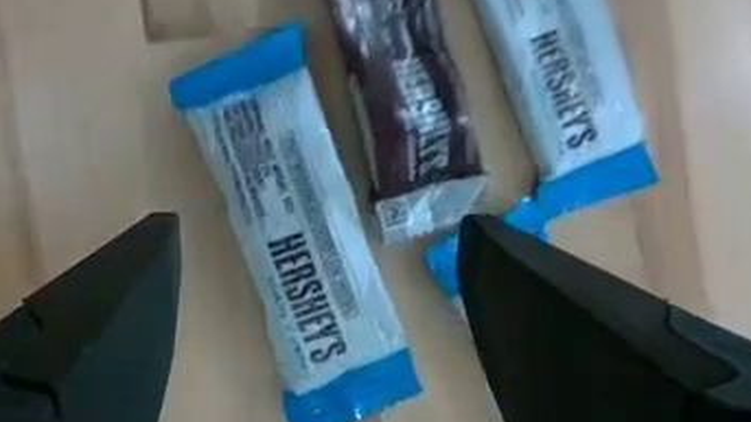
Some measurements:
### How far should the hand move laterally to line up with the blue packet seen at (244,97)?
Left by 1.7 cm

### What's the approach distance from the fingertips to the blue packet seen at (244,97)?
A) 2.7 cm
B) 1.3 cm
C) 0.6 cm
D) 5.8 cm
D

